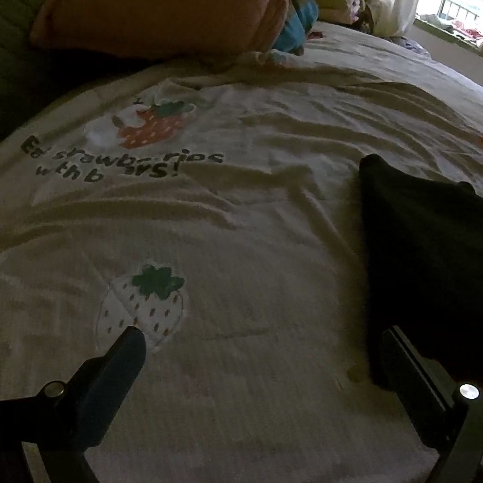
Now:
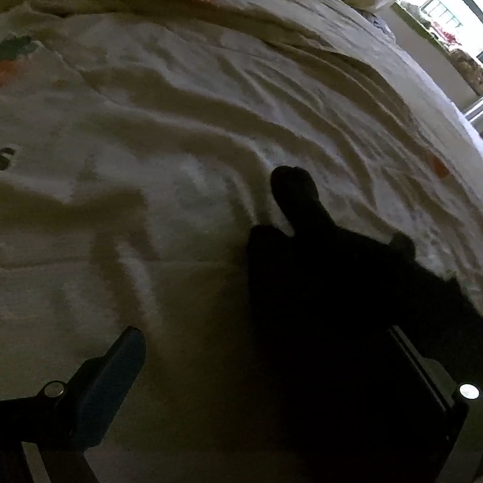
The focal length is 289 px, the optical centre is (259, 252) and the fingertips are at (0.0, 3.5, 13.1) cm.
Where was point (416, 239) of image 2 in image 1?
[478, 192]
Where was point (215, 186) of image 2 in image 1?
[341, 167]
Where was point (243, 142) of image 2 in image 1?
[347, 145]
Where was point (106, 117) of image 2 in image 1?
[268, 138]
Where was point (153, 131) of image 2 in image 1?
[298, 142]
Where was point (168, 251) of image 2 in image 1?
[328, 195]
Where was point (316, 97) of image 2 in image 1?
[381, 115]
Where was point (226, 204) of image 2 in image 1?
[350, 174]
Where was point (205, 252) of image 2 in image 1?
[346, 196]
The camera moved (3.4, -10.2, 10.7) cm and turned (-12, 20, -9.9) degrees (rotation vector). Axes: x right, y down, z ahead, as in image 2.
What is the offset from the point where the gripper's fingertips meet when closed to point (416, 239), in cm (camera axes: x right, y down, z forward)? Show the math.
In image 1: (478, 192)
Lens distortion: noticeable, but triangulation still works here
With the camera's turn undone = (478, 192) rotated by (12, -20, 9.9) degrees = (365, 168)
Shift in y = 168 − 239 = -71 px
Pixels from centre = 168 − 252 = -84 px
Depth = (focal length × move down − pixels from centre × move ahead) / shift = (289 × (-10.2) − (-84) × 10.7) / (-71) = (-2947.8 − (-898.8)) / (-71) = -2049 / (-71) = 28.9 cm
Right of the camera ≈ 17.5 cm
Down from the camera ≈ -1.4 cm
Offset = (right, down, depth) − fingertips = (17.5, -1.4, 28.9) − (0.0, 3.5, 13.1) = (17.5, -4.9, 15.8) cm
Between the fingers? no
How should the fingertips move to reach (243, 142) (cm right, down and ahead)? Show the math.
In image 1: (347, 145)
Lens distortion: too large to triangulate
Depth by eye ≈ 19.1 cm
Right of the camera ≈ -1.2 cm
Down from the camera ≈ -7.6 cm
Offset = (right, down, depth) − fingertips = (-1.2, -7.6, 19.1) − (0.0, 3.5, 13.1) = (-1.2, -11.1, 6.0) cm
Between the fingers? no
